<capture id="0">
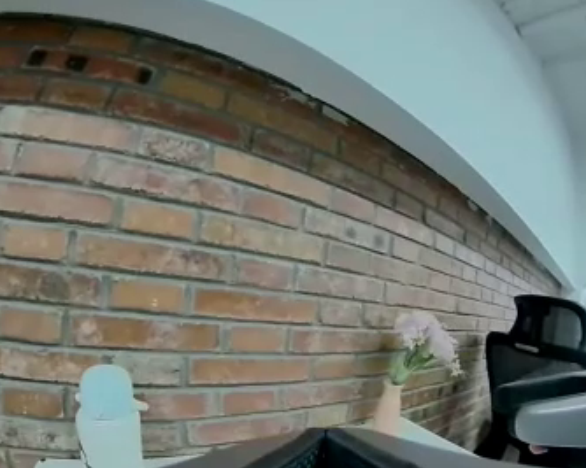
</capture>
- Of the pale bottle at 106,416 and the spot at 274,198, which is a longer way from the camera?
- Looks like the spot at 274,198.
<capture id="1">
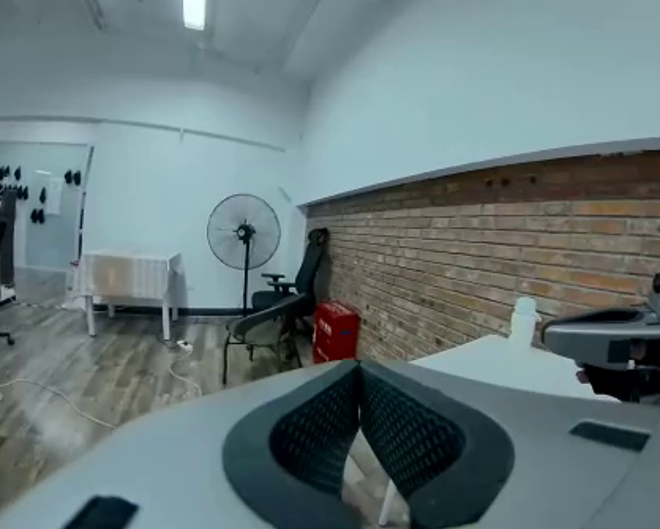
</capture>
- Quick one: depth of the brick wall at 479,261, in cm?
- About 89.4 centimeters from the camera.
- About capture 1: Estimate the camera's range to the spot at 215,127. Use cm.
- Somewhere near 235.7 centimeters.
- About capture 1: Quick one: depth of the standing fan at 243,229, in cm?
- Looks like 236.2 centimeters.
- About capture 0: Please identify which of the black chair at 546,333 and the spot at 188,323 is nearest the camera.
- the spot at 188,323
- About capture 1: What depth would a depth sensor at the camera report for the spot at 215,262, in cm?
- Looks like 256.1 centimeters.
